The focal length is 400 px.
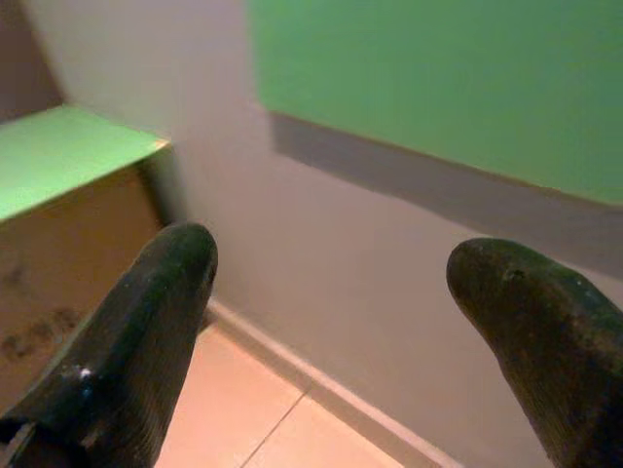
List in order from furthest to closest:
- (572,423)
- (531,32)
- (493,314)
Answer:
(531,32), (493,314), (572,423)

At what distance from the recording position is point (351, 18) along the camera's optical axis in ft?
1.067

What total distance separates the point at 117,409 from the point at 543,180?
12.55 inches

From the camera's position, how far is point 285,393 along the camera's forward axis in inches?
31.97

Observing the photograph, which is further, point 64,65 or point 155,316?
point 64,65

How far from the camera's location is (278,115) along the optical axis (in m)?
0.459

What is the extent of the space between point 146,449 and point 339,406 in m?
0.757

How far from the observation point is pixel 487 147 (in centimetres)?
30.8

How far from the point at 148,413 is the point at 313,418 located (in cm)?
78.3

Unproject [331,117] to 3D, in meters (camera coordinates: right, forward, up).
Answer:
(0.020, 0.396, 0.114)

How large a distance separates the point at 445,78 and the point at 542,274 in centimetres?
26.7

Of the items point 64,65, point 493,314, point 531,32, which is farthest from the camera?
point 64,65

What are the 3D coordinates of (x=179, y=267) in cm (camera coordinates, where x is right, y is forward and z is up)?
(-2.6, 7.8, -0.7)

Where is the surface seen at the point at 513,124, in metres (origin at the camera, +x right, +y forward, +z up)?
(0.148, 0.287, 0.078)

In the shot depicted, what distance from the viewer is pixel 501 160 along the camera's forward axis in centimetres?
30.6

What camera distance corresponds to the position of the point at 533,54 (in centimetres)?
25.8

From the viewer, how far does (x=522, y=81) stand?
0.269 metres

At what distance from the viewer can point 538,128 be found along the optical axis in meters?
0.278

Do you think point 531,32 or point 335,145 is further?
point 335,145

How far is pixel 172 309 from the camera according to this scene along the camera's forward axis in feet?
0.233

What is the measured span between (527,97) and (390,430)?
591mm

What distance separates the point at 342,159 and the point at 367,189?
1.69 inches

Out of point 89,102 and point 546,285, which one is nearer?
point 546,285
